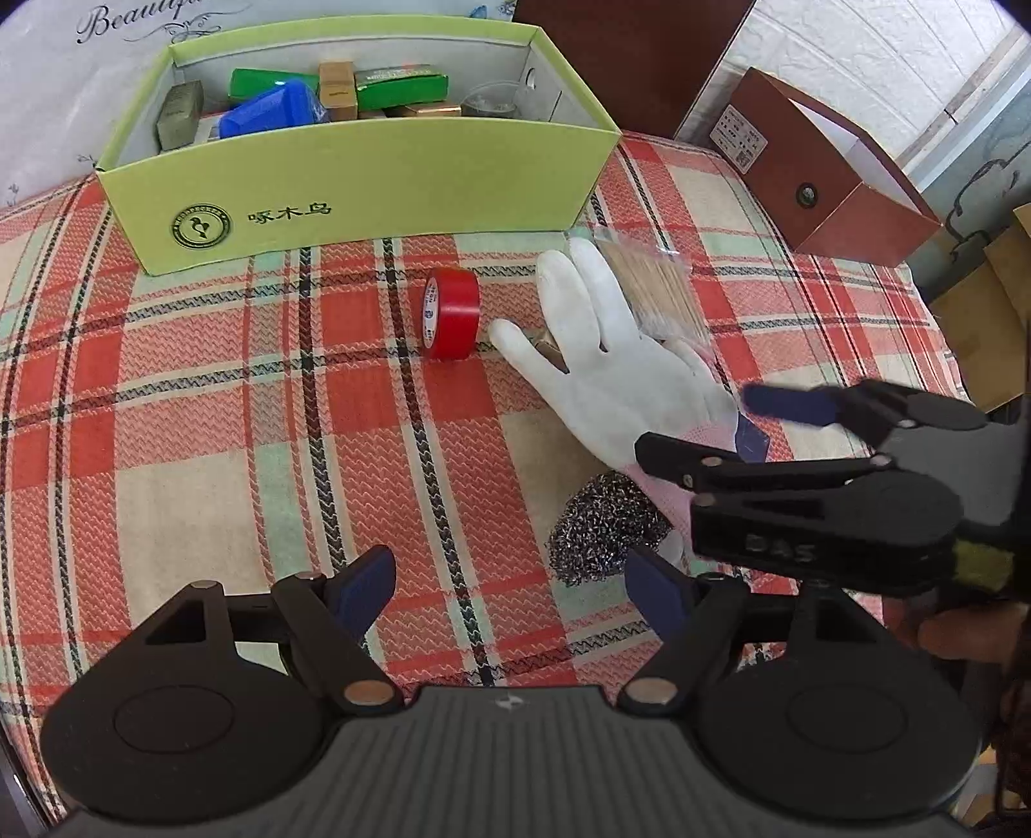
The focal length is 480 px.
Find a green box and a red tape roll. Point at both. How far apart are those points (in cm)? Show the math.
Green box: pixel (363, 178), depth ≈ 21.1 cm
Red tape roll: pixel (449, 298), depth ≈ 20.9 cm
Offset across the image ≈ 8.3 cm
Depth offset = 21.1 - 20.9 = 0.2 cm
Distance = sqrt(offset across the image^2 + depth offset^2) = sqrt(8.3^2 + 0.2^2) = 8.3 cm
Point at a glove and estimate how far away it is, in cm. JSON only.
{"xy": [628, 388], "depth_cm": 22.2}
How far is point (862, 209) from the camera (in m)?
0.316
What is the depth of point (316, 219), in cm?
22.7
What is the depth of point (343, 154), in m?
0.191
